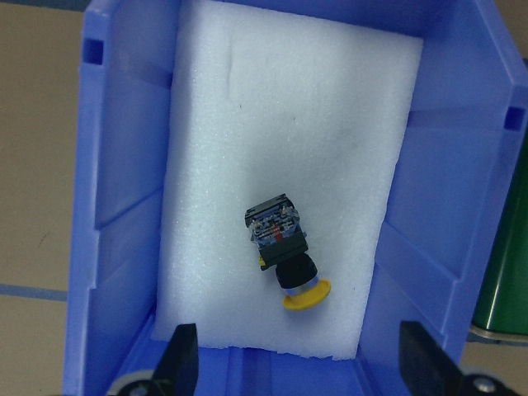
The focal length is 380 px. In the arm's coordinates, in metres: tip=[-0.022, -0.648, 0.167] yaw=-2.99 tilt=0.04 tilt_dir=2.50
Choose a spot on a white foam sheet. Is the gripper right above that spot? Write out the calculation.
White foam sheet: pixel (292, 103)
Going straight down, the gripper lands at: (280, 260)
Offset right in the image ≈ 0.012 m
Offset up in the image ≈ 0.109 m
Image right, in the arm's axes = (cos(yaw), sin(yaw)) = (cos(-2.99), sin(-2.99)) = (-0.989, -0.151)
Image up, in the arm's axes = (-sin(yaw), cos(yaw)) = (0.151, -0.989)
Move = offset right · image right + offset up · image up = 0.012 · (-0.989, -0.151) + 0.109 · (0.151, -0.989) = (0.005, -0.110) m
Target = tip + move = (-0.022, -0.648) + (0.005, -0.110) = (-0.017, -0.758) m
Distance to move = √(0.005² + (-0.110)²) = 0.110 m
Lined up (within 0.02 m)? 0.110 ≥ 0.02, so no
